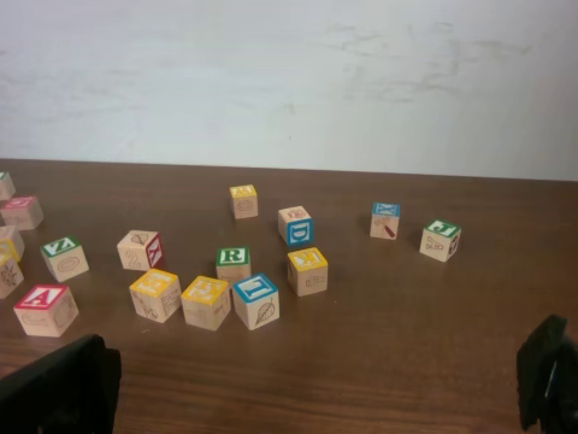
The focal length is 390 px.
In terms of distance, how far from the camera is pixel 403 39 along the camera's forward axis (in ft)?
1.765

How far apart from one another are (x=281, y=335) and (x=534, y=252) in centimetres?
31.1

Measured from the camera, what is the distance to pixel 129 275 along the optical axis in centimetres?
40.7

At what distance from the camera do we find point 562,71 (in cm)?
53.3

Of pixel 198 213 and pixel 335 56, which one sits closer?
pixel 198 213

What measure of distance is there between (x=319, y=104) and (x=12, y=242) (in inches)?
17.04

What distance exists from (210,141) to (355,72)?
25.6 centimetres

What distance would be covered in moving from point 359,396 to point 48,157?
674mm

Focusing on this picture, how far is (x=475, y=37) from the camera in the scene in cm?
52.6

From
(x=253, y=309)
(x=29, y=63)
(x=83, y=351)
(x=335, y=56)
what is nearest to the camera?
(x=83, y=351)

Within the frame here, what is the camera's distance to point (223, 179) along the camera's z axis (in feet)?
2.038

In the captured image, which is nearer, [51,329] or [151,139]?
[51,329]

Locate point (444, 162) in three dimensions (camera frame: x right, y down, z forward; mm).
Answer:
(251, -88, 618)

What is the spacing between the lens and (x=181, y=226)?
1.619 feet

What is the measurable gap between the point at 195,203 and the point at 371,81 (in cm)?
31.0

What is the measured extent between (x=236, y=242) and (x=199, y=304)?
0.138 m

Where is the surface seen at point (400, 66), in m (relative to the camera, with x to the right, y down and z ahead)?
(0.161, -0.216, 0.556)

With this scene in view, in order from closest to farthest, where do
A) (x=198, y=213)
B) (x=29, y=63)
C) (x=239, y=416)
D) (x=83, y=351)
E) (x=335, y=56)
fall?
(x=83, y=351)
(x=239, y=416)
(x=198, y=213)
(x=335, y=56)
(x=29, y=63)

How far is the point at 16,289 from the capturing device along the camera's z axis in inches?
15.25

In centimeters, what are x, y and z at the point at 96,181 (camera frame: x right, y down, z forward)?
(-29.9, -5.5, 61.5)

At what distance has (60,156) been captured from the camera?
693 millimetres

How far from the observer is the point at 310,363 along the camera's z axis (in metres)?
0.305

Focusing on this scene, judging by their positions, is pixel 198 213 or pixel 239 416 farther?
pixel 198 213
